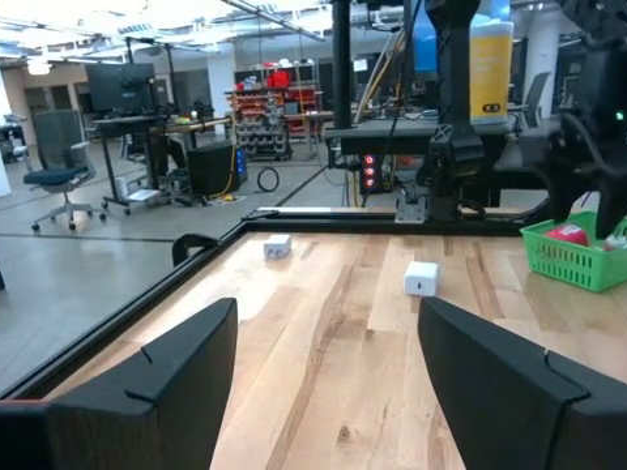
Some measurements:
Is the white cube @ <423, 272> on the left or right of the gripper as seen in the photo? Right.
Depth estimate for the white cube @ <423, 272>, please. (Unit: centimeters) About 52.1 centimeters.
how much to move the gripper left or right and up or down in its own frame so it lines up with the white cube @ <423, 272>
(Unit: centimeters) 15.0 centimeters right / 16.1 centimeters down.
